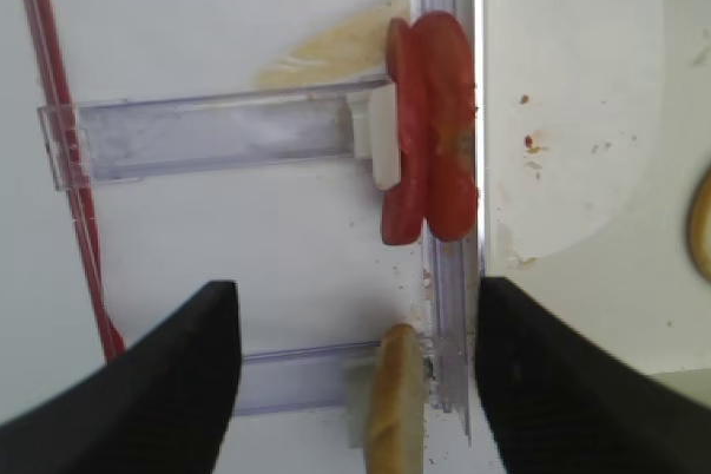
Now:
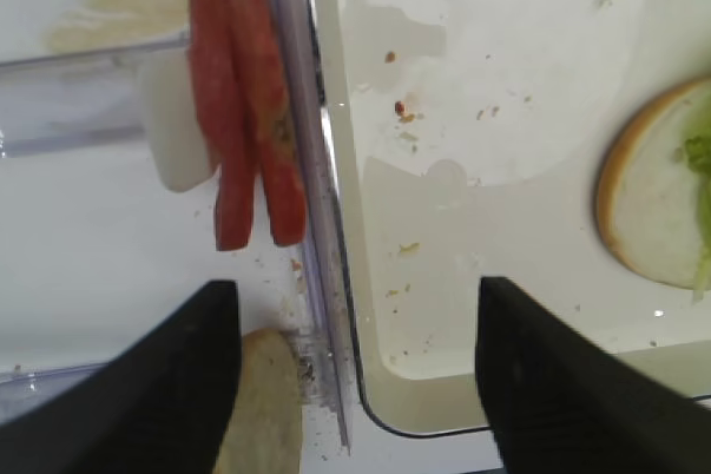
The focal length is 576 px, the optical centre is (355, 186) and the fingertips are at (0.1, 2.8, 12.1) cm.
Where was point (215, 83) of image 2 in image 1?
[414, 107]
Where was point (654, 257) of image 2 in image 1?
out of view
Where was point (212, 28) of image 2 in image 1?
[416, 67]
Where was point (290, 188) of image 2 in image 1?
[469, 188]
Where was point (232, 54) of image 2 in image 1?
[427, 87]
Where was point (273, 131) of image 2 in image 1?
[458, 145]
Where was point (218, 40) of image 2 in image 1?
[419, 76]
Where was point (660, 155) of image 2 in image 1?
out of view
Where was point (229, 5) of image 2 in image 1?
[428, 51]
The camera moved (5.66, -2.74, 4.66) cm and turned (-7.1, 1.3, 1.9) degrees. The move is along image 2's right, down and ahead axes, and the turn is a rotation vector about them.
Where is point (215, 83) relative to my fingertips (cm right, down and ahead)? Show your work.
Match in image 1: (414, 107)
Lens distortion: small
Without the rotation = (414, 107) rotated by (7.1, -1.3, -1.9) degrees = (398, 31)
Disparity in x = 398 - 215 = 183 px
Pixels from centre = 398 - 355 = 43 px
Depth = (focal length × move right - pixels from centre × move ahead) / disparity = (576 × 5.66 - 43 × 4.66) / 183 = (3260.16 - 200.38) / 183 = 3059.78 / 183 = 16.7 cm
Right of the camera = (x - centre x) × depth / focal length = (215 - 355) × 16.7 / 576 = -4.1 cm
Down from the camera = (y - centre y) × depth / focal length = (83 - 186) × 16.7 / 576 = -3.0 cm
From the fingertips = (right, down, depth) - fingertips = (-4.1, -3.0, 16.7) - (0.1, 2.8, 12.1) = (-4.2, -5.8, 4.6) cm
Between the fingers? no
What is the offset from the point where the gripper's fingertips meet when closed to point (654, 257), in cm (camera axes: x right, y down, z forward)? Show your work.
Match in image 1: out of view, so can't triangulate
Estimated depth ≈ 23.7 cm
Right of the camera = (x - centre x) × depth / focal length = (654 - 355) × 23.7 / 576 = 12.3 cm
Down from the camera = (y - centre y) × depth / focal length = (257 - 186) × 23.7 / 576 = 2.9 cm
From the fingertips = (right, down, depth) - fingertips = (12.3, 2.9, 23.7) - (0.1, 2.8, 12.1) = (12.2, 0.1, 11.6) cm
Between the fingers? no
